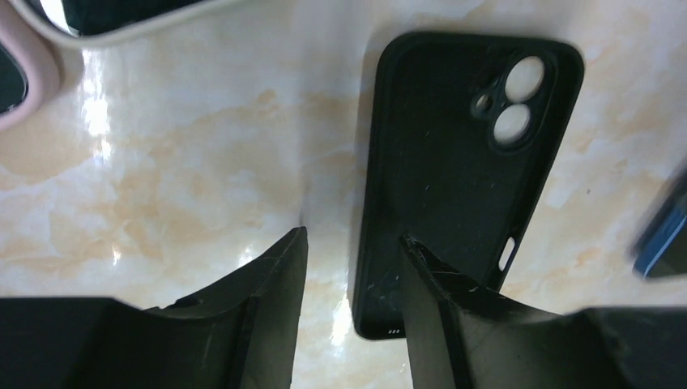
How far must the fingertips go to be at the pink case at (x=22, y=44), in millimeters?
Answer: 121mm.
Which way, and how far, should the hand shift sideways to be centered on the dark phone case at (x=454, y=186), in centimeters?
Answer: 5cm right.
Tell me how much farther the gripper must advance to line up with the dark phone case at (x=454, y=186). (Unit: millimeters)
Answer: 20mm.
